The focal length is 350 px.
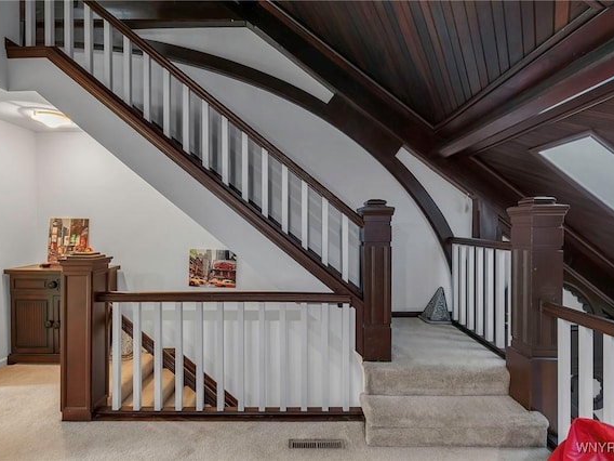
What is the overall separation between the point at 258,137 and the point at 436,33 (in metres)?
1.38

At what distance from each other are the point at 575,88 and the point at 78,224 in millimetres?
4362

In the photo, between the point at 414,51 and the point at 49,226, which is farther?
the point at 49,226

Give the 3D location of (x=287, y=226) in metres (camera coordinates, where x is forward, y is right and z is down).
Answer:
(2.62, -0.15, -0.03)

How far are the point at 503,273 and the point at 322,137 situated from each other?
2003mm

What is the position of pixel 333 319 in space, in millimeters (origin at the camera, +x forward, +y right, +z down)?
(3008, 221, 756)

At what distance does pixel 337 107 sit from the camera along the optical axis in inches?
137

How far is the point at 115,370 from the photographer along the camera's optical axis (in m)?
2.31

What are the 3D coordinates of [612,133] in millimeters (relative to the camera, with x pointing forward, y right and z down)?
(2153, 1801, -572)

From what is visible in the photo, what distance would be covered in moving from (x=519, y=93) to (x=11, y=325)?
4679 mm

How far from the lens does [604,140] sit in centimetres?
224

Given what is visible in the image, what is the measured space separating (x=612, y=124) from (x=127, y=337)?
14.0 ft

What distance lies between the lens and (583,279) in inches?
133

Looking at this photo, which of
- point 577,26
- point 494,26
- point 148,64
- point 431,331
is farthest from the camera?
point 431,331

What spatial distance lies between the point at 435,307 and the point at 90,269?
293 cm

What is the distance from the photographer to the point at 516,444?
207 centimetres

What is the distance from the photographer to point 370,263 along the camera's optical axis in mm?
2415

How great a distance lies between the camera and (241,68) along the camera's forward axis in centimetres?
344

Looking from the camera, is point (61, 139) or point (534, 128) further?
point (61, 139)

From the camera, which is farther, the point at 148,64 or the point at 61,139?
the point at 61,139

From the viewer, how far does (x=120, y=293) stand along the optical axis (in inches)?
91.2

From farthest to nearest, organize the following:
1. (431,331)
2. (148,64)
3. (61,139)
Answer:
(61,139), (431,331), (148,64)

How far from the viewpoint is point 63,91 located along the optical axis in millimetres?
2606
